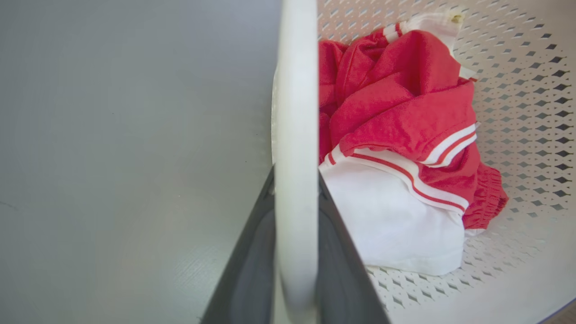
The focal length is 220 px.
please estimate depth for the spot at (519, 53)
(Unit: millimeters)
183 millimeters.
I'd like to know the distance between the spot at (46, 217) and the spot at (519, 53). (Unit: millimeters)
416 millimeters.
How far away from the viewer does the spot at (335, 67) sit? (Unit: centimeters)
17.8 centimeters.
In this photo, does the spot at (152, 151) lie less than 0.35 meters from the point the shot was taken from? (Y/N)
Y.
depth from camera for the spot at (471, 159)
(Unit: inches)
6.3 inches.
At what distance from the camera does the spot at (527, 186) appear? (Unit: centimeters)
19.5 centimeters.
